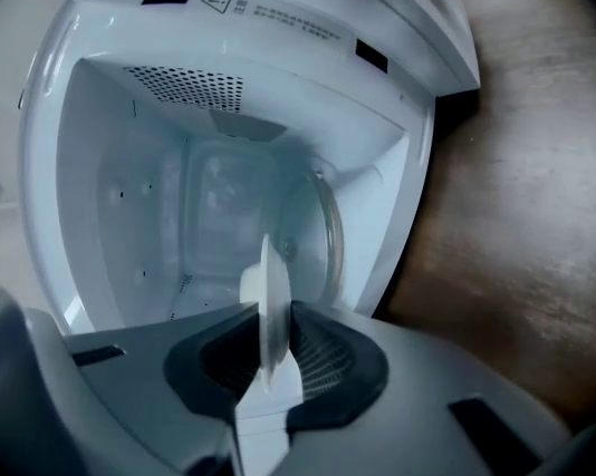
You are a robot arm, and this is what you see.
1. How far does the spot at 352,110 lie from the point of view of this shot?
About 0.078 metres from the camera.
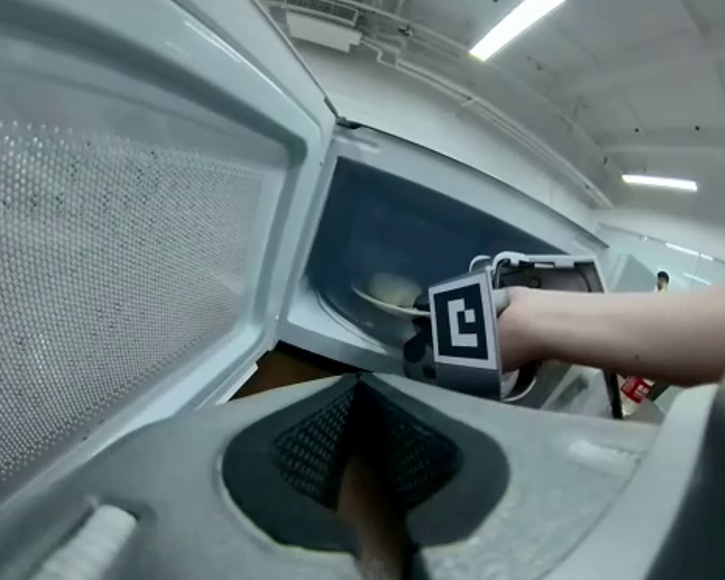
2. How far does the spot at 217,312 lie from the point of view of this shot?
About 0.147 metres from the camera.
